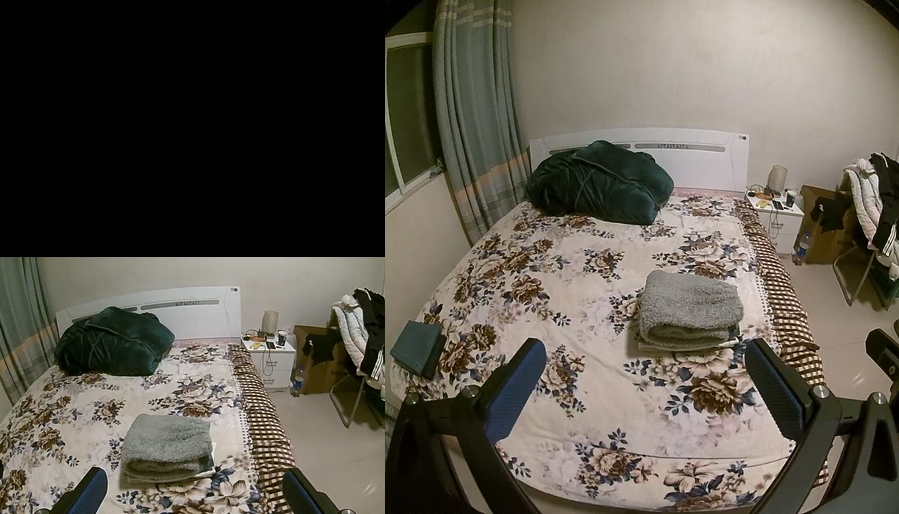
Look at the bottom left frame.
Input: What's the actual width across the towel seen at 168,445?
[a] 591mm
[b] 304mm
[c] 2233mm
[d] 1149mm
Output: b
